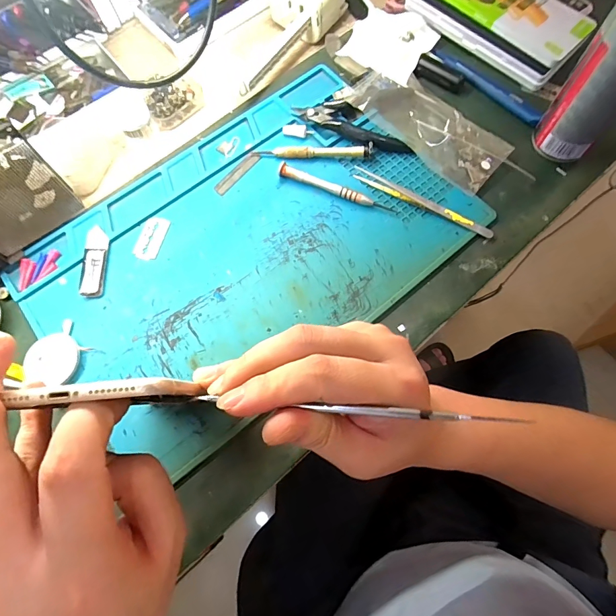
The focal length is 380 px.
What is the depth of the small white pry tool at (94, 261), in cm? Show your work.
Edges: (99, 226), (89, 298)
Actual size across the line of sight ~ 6.4 cm
Size in the image = sqrt((99 - 89)**2 + (298 - 226)**2) = 73 px
Distance = focal length * actual size / size in the image = 380 * 6.4 / 73 = 33.3 cm
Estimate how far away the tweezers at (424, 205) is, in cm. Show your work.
Edges: (358, 174), (493, 238)
Actual size across the line of sight ~ 13.6 cm
Size in the image = sqrt((493 - 358)**2 + (238 - 174)**2) = 149 px
Distance = focal length * actual size / size in the image = 380 * 13.6 / 149 = 34.7 cm
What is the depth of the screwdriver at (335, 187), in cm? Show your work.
Edges: (280, 166), (393, 211)
Actual size across the line of sight ~ 11.3 cm
Size in the image = sqrt((393 - 280)**2 + (211 - 166)**2) = 122 px
Distance = focal length * actual size / size in the image = 380 * 11.3 / 122 = 35.2 cm
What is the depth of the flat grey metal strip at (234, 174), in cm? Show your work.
Edges: (217, 193), (257, 153)
Actual size across the line of sight ~ 5.5 cm
Size in the image = sqrt((257 - 217)**2 + (193 - 153)**2) = 57 px
Distance = focal length * actual size / size in the image = 380 * 5.5 / 57 = 36.7 cm
